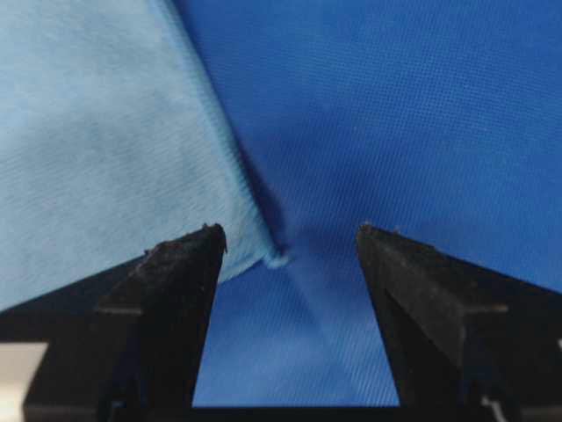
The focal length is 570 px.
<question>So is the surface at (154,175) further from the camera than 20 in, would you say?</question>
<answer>No</answer>
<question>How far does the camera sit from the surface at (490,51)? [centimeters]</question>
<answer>About 21.7 cm</answer>
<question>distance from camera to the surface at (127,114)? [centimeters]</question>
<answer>About 20.9 cm</answer>
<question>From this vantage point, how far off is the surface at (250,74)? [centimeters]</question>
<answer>About 21.4 cm</answer>
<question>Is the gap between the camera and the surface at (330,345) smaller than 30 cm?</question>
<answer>Yes</answer>
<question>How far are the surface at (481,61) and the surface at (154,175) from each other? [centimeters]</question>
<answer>About 13.0 cm</answer>
